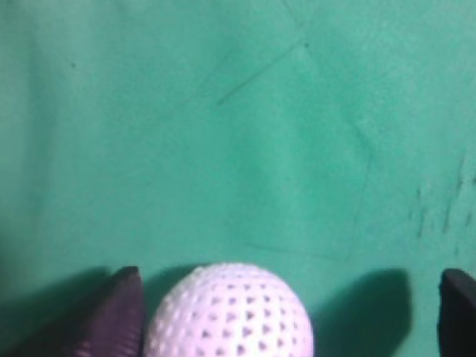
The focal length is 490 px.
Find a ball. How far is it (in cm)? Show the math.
Position in the image: (229, 338)
Endpoints: (146, 339), (313, 339)
Apparent size = 313 - 146 = 167 px
Actual size ~ 4.0 cm
Distance = focal length * actual size / apparent size = 490 * 4.0 / 167 = 11.7 cm
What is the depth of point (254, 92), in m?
0.14
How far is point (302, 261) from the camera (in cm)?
14.5
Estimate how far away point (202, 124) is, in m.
0.14
